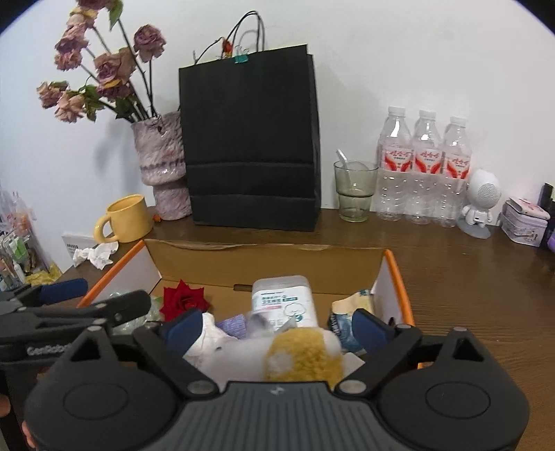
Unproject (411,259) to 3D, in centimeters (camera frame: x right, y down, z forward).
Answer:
(21.4, 1.6, 37.6)

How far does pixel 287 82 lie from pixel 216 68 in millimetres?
136

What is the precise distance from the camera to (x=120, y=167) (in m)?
0.655

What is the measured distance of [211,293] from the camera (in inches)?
13.37

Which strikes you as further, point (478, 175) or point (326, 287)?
point (478, 175)

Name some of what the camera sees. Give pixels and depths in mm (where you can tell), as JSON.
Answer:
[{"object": "tin", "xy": [525, 222]}, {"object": "white figurine", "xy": [480, 203], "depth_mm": 391}, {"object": "green glass", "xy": [354, 191]}, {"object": "white wipes pack", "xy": [282, 300], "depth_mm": 258}]

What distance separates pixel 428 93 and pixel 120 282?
60.6cm

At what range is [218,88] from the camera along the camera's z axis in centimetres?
37.9

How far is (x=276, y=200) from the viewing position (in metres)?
0.456

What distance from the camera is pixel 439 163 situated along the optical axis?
1.290ft

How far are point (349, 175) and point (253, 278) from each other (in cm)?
25.7

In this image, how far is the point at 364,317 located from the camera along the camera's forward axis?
0.122 metres

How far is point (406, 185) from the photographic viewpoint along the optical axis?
439 mm

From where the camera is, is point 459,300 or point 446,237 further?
point 446,237

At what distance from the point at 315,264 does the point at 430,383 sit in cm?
25.2

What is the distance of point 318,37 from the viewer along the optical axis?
0.367 meters

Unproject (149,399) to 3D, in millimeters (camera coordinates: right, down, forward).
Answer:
(-30, 34, 47)

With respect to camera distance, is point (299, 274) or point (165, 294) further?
point (299, 274)
